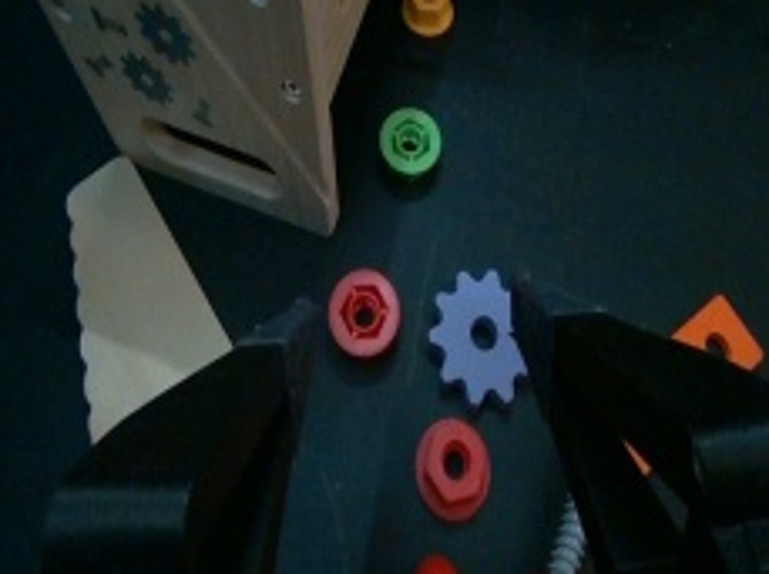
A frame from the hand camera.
### Should the red nut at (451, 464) go down or up in the frame in order to reach the blue gear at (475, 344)? Answer in JSON.
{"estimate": "up"}

### Is the red nut less than 40 millimeters in width? Answer in JSON.
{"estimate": true}

